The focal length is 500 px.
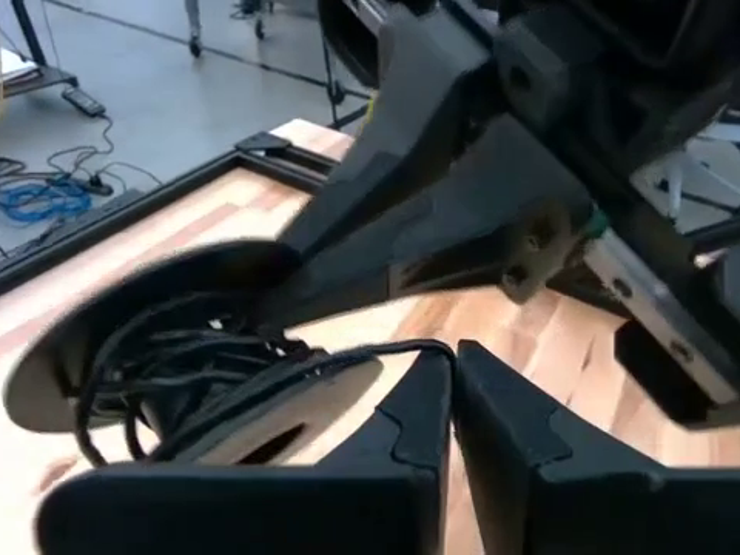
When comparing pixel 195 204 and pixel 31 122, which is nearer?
pixel 195 204

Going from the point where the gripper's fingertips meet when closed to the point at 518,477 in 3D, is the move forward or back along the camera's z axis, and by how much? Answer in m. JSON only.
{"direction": "back", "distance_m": 0.045}

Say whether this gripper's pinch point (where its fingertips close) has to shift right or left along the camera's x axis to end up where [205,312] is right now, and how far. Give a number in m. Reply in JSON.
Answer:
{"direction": "left", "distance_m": 0.052}

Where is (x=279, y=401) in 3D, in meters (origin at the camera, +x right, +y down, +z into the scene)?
(-0.019, 0.027, 0.109)

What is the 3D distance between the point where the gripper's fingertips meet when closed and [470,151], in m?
0.049

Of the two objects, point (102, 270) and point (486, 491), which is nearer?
point (486, 491)

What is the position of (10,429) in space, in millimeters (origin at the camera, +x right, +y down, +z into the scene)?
(-288, 122, 416)

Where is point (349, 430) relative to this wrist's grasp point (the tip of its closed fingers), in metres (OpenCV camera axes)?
(-0.034, 0.111, 0.318)

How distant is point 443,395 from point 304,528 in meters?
0.046

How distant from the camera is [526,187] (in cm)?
10.7

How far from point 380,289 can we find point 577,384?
410 millimetres

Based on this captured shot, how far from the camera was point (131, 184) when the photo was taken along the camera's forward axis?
210.6cm

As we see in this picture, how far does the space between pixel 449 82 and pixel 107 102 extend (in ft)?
9.966

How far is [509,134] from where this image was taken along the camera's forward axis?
110 millimetres

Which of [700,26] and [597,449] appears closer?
[597,449]

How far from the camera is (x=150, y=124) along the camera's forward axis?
2511 mm

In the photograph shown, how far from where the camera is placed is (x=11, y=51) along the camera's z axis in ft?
8.569

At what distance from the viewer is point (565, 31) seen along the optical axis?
11.1cm

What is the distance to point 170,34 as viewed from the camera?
345.1 centimetres

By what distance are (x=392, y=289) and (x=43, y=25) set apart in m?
4.306

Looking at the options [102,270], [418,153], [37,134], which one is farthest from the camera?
[37,134]

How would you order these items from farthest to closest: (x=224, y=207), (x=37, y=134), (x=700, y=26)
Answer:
(x=37, y=134) > (x=224, y=207) > (x=700, y=26)

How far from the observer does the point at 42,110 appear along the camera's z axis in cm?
256.1

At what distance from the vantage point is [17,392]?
0.312ft

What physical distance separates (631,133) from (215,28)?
4.093 metres

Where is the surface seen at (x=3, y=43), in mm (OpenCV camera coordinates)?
(-1891, -1210, 2701)

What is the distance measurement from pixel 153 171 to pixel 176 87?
37.00 inches
